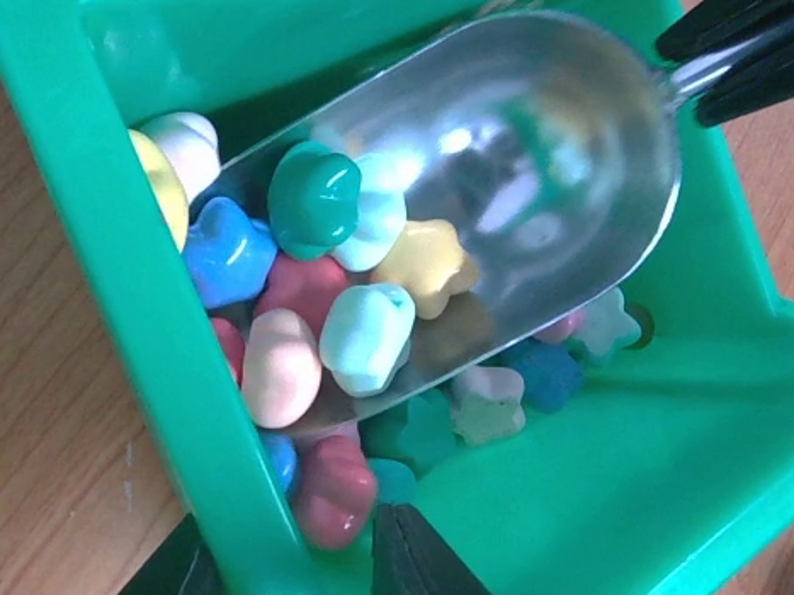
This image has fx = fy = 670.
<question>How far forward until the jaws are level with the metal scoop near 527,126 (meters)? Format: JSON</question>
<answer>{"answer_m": 0.067}</answer>
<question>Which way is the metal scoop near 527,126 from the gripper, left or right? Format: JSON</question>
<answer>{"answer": "right"}</answer>
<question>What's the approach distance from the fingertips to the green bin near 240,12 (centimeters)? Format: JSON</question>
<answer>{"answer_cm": 3.5}</answer>
